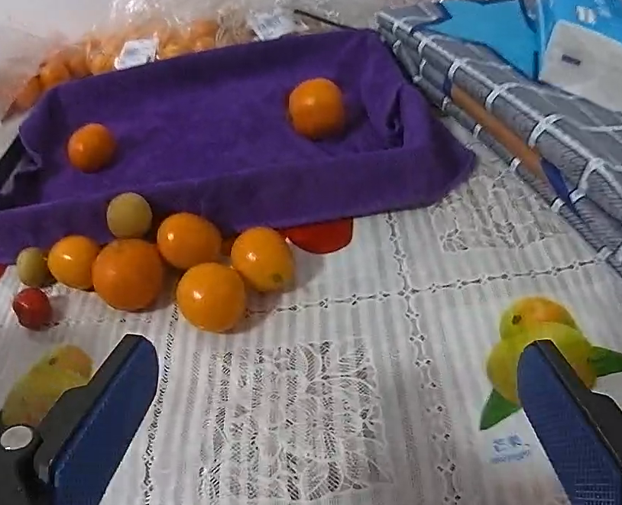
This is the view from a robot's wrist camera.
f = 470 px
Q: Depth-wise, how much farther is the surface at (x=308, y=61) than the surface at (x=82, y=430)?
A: About 12.9 inches further away.
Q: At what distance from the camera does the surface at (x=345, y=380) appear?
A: It's 8.1 inches away.
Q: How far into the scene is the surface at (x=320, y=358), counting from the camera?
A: The depth is 8.5 inches.
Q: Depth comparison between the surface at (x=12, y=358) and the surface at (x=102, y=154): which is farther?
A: Looks like the surface at (x=102, y=154).
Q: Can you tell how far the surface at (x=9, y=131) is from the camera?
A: That's 17.4 inches.
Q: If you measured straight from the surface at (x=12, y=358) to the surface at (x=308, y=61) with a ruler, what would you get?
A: Around 13.4 inches, point to point.
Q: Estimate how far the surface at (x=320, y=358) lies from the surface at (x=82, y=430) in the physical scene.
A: About 5.8 inches.
